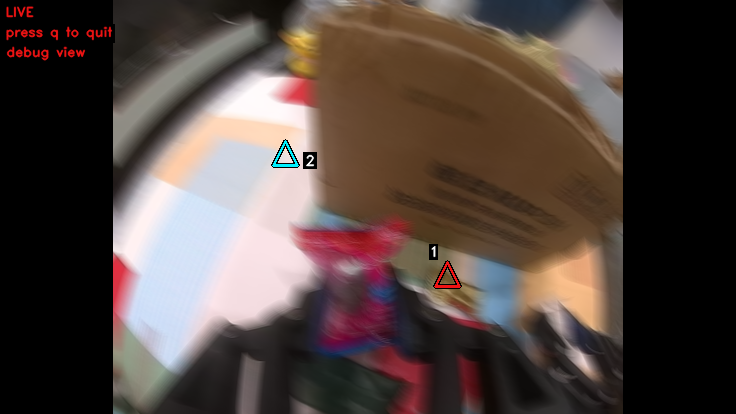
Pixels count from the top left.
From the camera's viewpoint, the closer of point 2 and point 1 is point 1.
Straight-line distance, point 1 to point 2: 20.0 cm.
